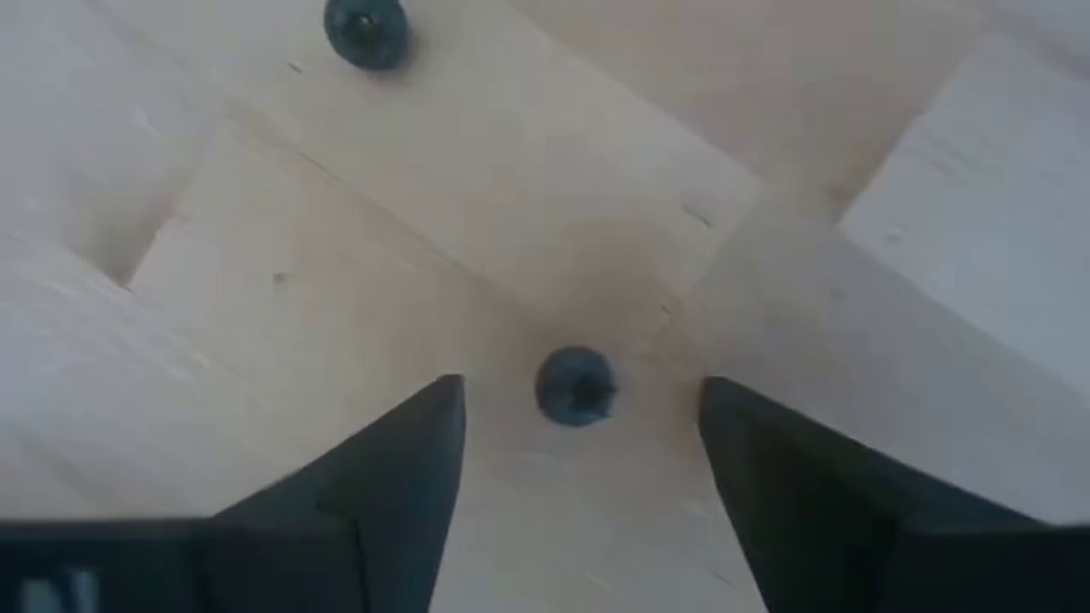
- The dark berry: how wide? (Unit: centimetres)
- Roughly 1.5 centimeters
- At what distance from the camera does the dark berry appear? (Unit: centimetres)
- Roughly 10.9 centimeters
